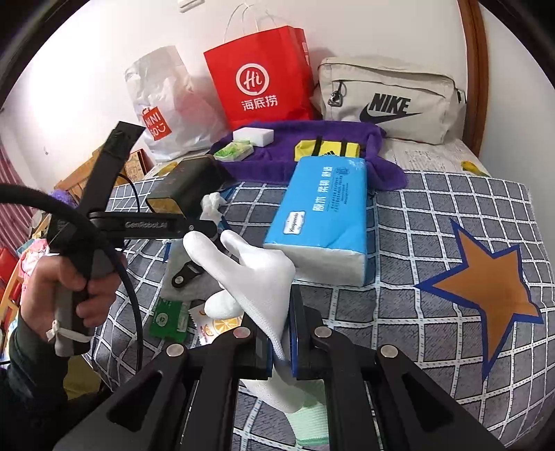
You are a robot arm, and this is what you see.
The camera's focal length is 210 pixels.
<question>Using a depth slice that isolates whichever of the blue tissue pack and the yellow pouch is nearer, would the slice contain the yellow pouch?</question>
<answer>No.</answer>
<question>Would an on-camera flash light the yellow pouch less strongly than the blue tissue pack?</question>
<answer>Yes.</answer>
